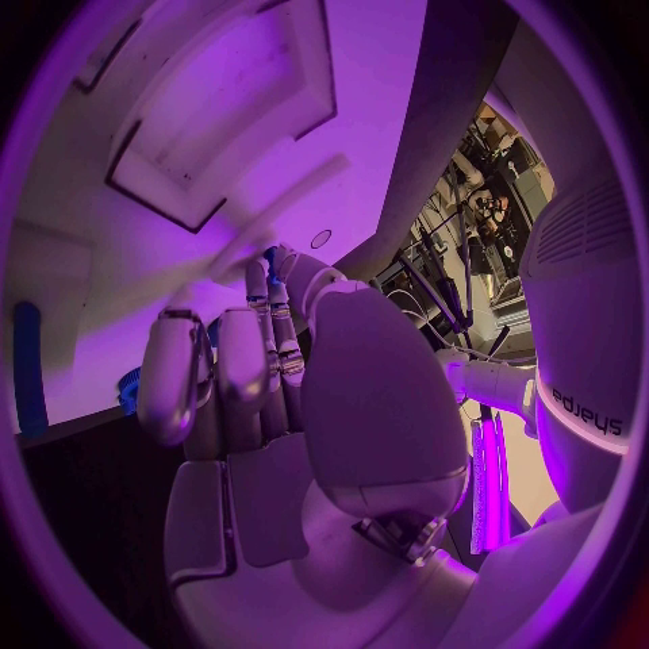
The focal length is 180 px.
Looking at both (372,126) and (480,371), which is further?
(480,371)

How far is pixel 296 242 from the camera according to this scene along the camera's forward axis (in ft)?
0.47

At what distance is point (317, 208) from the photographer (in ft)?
0.40

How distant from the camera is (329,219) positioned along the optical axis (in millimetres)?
144

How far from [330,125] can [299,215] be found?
0.05m

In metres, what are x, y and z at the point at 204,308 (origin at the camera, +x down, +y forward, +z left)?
(-0.010, 0.136, 0.098)

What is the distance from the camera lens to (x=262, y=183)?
0.258ft

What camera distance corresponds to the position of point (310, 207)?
0.12 metres

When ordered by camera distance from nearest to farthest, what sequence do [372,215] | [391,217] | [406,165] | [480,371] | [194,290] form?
[194,290]
[406,165]
[372,215]
[391,217]
[480,371]

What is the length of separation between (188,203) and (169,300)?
0.266ft

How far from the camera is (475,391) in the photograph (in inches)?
14.17

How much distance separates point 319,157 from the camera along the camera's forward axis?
0.274 ft

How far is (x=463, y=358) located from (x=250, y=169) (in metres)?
0.56

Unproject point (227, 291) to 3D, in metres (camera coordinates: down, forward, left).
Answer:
(-0.022, 0.141, 0.077)

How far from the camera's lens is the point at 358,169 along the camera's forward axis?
11.0 centimetres

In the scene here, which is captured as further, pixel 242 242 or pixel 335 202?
pixel 335 202

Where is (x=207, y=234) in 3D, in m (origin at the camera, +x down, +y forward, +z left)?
(-0.039, 0.083, 0.061)

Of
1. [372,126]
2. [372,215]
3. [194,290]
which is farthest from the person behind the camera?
[372,215]

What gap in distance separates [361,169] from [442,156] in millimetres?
144

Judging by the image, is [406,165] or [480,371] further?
[480,371]

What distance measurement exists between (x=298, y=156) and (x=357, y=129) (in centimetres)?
3.8

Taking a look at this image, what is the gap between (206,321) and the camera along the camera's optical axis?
5.94 inches
